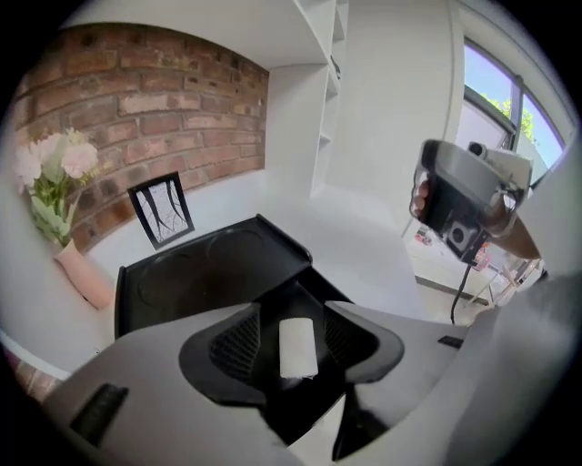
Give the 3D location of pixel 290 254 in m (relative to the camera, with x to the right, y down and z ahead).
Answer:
(-0.003, 0.029, 0.188)

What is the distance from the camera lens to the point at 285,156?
20.54 inches

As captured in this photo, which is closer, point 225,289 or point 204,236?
point 225,289

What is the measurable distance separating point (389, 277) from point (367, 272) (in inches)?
2.07

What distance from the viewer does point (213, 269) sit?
0.502ft

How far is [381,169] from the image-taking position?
0.67 meters

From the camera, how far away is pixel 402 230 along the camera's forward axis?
824mm

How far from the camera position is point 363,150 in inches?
25.34

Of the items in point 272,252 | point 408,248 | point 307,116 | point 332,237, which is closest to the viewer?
point 272,252

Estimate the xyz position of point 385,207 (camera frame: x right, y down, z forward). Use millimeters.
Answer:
(441, -121, 575)

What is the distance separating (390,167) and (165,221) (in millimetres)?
1018

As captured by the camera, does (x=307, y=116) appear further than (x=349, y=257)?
Yes

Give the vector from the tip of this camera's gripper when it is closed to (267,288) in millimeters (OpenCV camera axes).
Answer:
(-36, 9, 38)

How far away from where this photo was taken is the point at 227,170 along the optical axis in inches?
19.90

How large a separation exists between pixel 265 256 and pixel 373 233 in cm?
35.1

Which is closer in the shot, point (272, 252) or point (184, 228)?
point (272, 252)

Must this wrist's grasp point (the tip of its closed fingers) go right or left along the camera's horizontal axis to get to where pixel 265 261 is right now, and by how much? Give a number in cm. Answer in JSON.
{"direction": "left", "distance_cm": 4.4}

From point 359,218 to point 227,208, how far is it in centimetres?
45.5

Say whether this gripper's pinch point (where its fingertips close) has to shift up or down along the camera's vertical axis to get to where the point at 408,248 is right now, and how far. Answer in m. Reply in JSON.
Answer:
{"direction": "down", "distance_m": 0.064}

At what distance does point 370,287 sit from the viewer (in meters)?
0.23

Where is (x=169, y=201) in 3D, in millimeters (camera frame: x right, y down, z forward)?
(-280, -72, 247)

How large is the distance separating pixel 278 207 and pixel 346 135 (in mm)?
574

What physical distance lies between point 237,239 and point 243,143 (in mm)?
535

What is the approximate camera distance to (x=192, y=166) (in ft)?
1.18

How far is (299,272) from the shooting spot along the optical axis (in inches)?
6.72

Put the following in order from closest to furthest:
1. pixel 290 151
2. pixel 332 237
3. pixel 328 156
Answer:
pixel 332 237, pixel 290 151, pixel 328 156

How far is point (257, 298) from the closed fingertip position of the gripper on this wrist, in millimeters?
58
